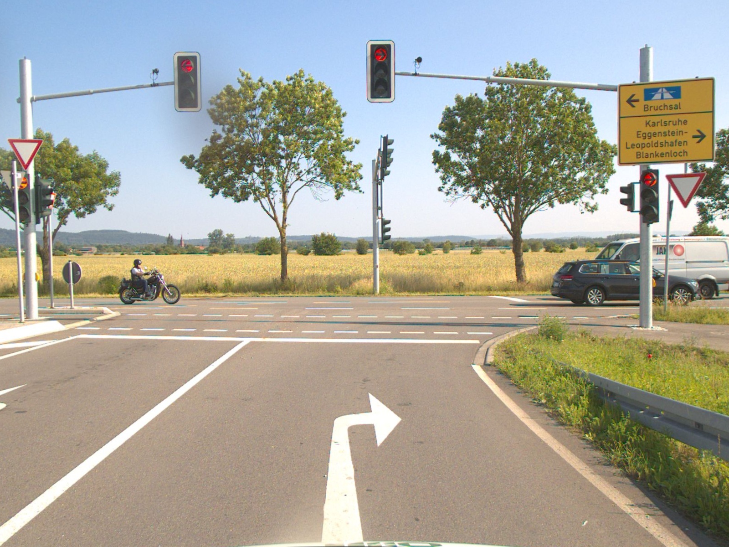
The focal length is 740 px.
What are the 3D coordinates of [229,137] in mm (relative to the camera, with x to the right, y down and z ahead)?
(-7534, -7222, 40897)

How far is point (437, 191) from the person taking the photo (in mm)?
45873

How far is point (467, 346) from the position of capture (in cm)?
1285

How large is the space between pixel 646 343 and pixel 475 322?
4290 millimetres

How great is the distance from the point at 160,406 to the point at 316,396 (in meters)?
1.72

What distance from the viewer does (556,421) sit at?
7.18 meters

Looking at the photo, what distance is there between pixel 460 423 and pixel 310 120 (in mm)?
36207

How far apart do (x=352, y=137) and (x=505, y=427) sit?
35567 millimetres

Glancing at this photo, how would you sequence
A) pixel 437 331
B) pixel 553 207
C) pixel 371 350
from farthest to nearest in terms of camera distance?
pixel 553 207, pixel 437 331, pixel 371 350

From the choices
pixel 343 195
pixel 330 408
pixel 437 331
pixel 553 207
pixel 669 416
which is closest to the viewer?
pixel 669 416

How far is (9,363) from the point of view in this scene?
10484mm

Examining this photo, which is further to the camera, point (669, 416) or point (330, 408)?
point (330, 408)

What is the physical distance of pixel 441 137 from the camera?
46455mm

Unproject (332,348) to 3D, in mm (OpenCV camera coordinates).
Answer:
(-557, 1235, 12663)

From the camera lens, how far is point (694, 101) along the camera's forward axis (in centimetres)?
1642

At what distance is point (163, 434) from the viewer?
252 inches

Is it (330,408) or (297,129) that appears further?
(297,129)

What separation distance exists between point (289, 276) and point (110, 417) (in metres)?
43.3

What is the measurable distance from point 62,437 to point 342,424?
2468 mm

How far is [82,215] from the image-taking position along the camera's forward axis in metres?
42.8

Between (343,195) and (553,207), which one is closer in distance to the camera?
(343,195)

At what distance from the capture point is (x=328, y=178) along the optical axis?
41927mm

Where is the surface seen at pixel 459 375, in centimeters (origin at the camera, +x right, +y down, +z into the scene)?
(125, 129, 980)
